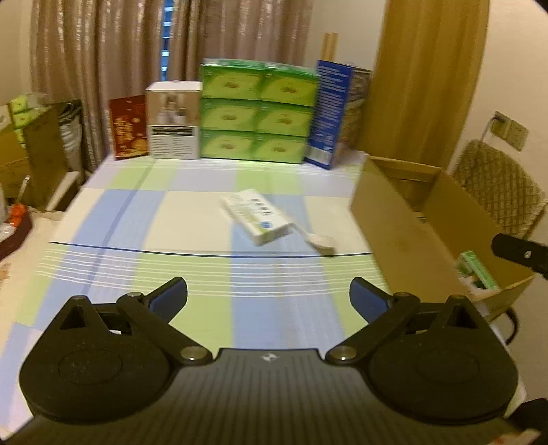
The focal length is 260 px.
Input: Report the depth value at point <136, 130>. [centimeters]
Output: It's roughly 54.3 centimeters from the lens.
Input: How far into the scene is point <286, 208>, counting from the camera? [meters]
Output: Looks like 0.505 meters.
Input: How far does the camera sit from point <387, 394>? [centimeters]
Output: Around 4.2 centimeters.
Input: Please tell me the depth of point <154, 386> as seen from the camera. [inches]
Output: The camera is 1.7 inches from point <154, 386>.
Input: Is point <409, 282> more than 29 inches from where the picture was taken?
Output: No
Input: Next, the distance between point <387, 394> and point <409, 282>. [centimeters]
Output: About 32.6 centimeters apart.
